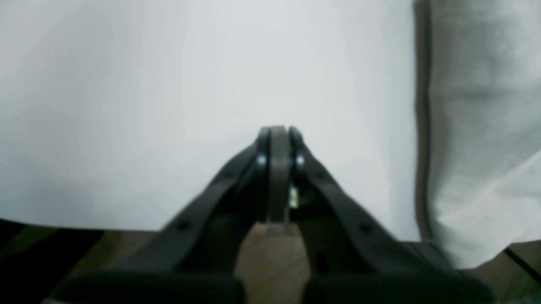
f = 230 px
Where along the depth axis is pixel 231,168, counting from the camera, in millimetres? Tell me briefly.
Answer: About 91 mm from the camera.
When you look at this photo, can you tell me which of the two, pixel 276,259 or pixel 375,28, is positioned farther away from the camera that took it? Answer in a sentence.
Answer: Pixel 276,259 is further.
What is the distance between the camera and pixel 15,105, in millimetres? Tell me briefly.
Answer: 103 mm from the camera.
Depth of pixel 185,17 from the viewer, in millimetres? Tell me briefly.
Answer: Maybe 95 mm.
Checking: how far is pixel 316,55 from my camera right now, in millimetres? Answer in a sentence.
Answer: That's 104 mm.
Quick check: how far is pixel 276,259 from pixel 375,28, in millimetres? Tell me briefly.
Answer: Somewhere around 1019 mm.
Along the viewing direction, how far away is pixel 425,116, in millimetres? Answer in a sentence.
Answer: I'd say 121 mm.
